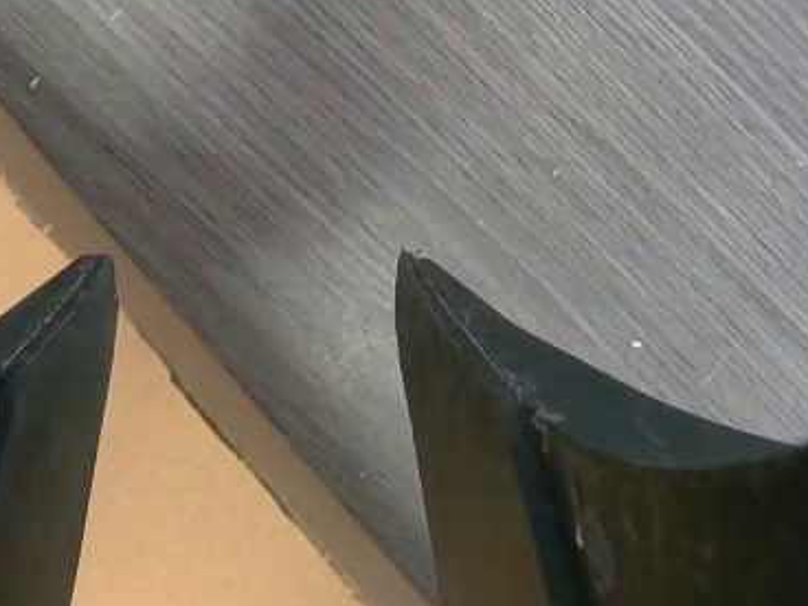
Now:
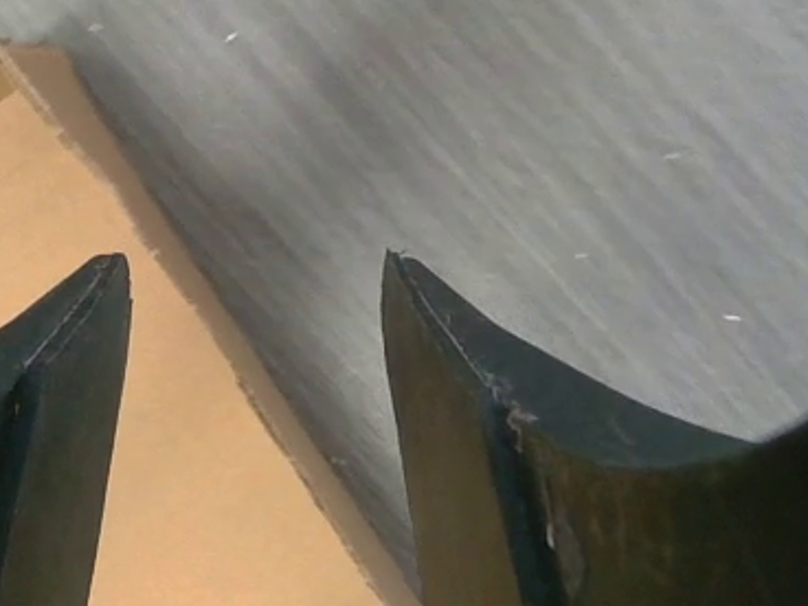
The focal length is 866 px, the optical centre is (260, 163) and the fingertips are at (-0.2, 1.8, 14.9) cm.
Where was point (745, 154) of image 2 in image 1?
[635, 163]
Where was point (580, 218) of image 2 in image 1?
[460, 251]
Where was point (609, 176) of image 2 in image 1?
[488, 202]
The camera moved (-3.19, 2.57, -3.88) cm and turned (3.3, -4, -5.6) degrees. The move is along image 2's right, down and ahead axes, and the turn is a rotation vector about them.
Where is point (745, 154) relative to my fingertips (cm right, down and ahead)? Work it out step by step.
Same point in image 1: (635, 163)
Lens distortion: small
Corrected for the turn = (635, 163) rotated by (-3.3, 4, 5.6) degrees = (706, 255)
Parallax in y = 255 − 154 = 101 px
Pixels from centre = 255 − 163 = 92 px
Depth = (focal length × move down − pixels from centre × move ahead) ÷ parallax = (866 × 2.57 − 92 × (-3.88)) ÷ 101 = (2225.62 − (-356.96)) ÷ 101 = 2582.58 ÷ 101 = 25.6 cm
Right of the camera ≈ 14.5 cm
Down from the camera ≈ -0.3 cm
Offset = (right, down, depth) − fingertips = (14.5, -0.3, 25.6) − (-0.2, 1.8, 14.9) = (14.7, -2.1, 10.7) cm
Would the fingertips close on that exact spot? no
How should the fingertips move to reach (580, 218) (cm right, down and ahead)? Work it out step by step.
Same point in image 1: (460, 251)
Lens distortion: small
Corrected for the turn = (460, 251) rotated by (-3.3, 4, 5.6) degrees = (514, 327)
Parallax in y = 327 − 218 = 109 px
Pixels from centre = 327 − 163 = 164 px
Depth = (focal length × move down − pixels from centre × move ahead) ÷ parallax = (866 × 2.57 − 164 × (-3.88)) ÷ 109 = (2225.62 − (-636.32)) ÷ 109 = 2861.94 ÷ 109 = 26.3 cm
Right of the camera = (x − centre x) × depth ÷ focal length = (580 − 260) × 26.3 ÷ 866 = 9.7 cm
Down from the camera = (y − centre y) × depth ÷ focal length = (218 − 163) × 26.3 ÷ 866 = 1.7 cm
Offset = (right, down, depth) − fingertips = (9.7, 1.7, 26.3) − (-0.2, 1.8, 14.9) = (9.9, -0.1, 11.4) cm
Would the fingertips close on that exact spot? no
